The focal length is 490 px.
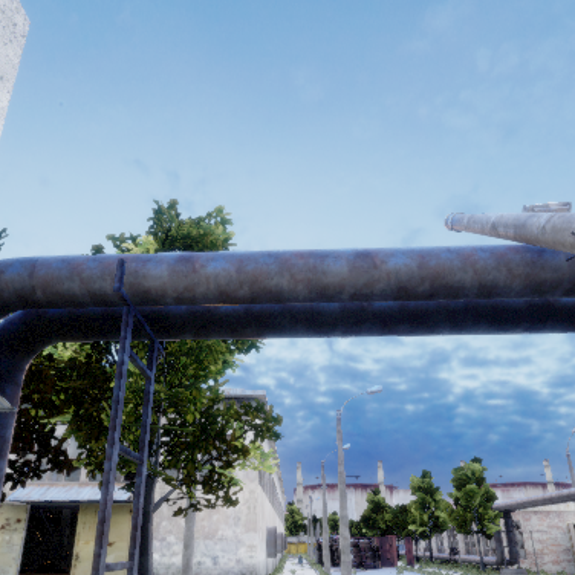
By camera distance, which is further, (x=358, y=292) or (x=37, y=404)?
(x=37, y=404)

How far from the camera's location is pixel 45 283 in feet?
16.8

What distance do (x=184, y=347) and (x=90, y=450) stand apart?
145 inches

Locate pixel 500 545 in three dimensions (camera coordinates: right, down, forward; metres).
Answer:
(16.86, 20.54, 36.96)

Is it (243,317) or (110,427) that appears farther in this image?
(243,317)

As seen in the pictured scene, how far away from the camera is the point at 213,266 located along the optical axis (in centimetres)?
515

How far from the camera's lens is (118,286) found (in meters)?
4.94

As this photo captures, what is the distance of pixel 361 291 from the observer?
518 cm

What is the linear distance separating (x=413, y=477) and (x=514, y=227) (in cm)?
5407

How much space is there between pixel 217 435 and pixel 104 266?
540 centimetres

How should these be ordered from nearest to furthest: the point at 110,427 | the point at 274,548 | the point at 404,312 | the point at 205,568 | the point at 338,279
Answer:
the point at 110,427, the point at 338,279, the point at 404,312, the point at 205,568, the point at 274,548

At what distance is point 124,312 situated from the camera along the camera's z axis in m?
5.16

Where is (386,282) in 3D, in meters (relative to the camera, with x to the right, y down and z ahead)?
(1.01, -0.02, 5.13)

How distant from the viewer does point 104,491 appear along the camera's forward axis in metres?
4.27

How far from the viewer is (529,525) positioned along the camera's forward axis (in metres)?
39.5

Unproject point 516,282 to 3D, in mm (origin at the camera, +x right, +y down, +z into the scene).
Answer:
(2324, -13, 5135)

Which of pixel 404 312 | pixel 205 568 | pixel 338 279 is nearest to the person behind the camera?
pixel 338 279

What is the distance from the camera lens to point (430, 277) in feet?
16.8

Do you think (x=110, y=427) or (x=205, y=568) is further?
(x=205, y=568)

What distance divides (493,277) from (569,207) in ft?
16.3

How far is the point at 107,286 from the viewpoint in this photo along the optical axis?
514 cm

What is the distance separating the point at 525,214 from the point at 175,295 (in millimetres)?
3764

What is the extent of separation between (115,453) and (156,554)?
22.2 m
